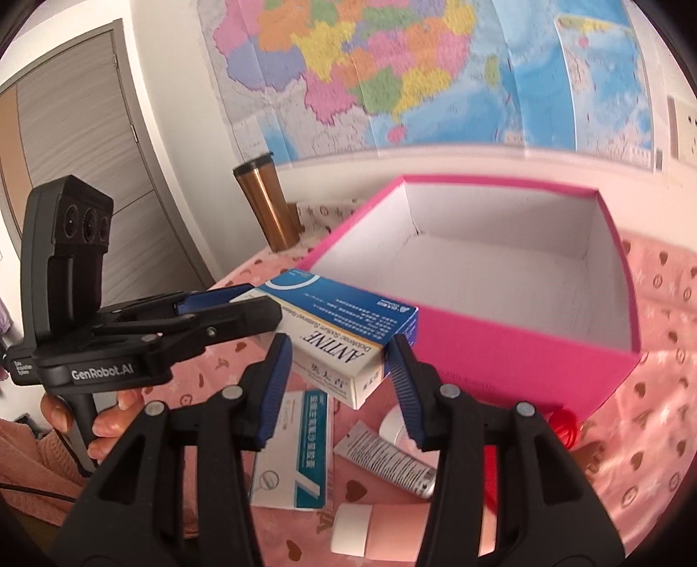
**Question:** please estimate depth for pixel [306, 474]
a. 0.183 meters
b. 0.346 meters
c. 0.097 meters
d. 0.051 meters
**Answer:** a

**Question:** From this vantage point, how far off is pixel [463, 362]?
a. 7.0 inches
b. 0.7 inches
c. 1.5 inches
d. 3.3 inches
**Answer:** a

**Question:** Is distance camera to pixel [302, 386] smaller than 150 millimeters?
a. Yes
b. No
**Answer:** b

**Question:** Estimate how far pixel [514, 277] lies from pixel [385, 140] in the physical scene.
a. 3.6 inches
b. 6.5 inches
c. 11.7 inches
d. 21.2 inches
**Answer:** c

